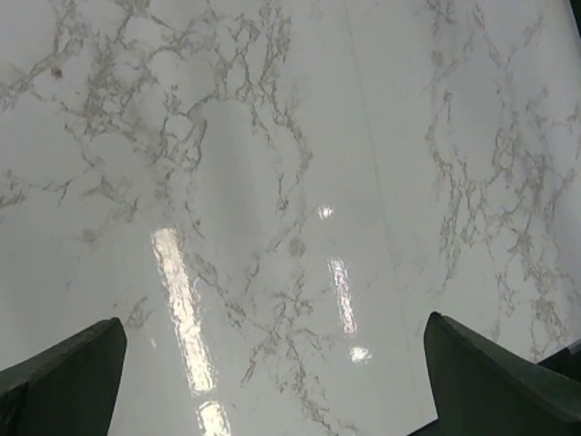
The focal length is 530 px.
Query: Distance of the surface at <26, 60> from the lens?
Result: 11.0 inches
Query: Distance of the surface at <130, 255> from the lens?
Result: 11.9 inches
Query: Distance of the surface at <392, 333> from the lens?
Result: 15.7 inches
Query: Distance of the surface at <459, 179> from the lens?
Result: 17.3 inches
